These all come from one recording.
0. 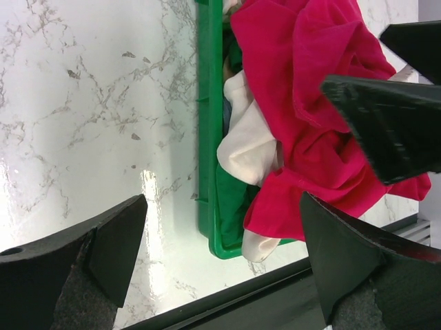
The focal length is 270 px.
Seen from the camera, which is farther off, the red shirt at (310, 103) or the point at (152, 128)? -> point at (152, 128)
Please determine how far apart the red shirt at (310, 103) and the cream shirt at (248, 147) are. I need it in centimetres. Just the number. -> 6.9
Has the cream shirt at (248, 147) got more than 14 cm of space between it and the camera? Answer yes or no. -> yes
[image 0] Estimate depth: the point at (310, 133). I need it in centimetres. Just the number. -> 24.9
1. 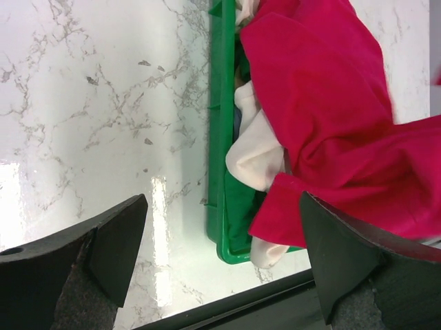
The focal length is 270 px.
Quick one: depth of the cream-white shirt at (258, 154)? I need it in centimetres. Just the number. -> 26.6
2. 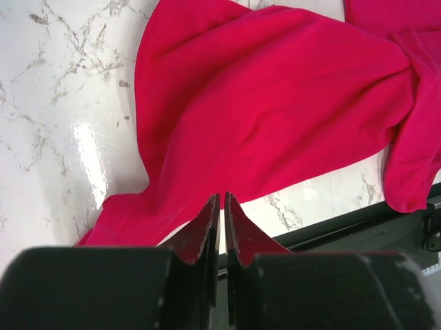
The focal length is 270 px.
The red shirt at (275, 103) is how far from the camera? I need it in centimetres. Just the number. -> 30.6
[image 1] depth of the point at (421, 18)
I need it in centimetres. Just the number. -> 67.6
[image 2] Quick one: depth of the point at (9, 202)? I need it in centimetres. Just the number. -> 25.6
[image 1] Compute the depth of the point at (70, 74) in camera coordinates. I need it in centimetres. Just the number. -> 27.3
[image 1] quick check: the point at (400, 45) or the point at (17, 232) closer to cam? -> point at (17, 232)
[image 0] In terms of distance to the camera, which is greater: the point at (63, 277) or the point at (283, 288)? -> point at (283, 288)
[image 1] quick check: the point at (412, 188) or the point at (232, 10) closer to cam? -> point at (412, 188)
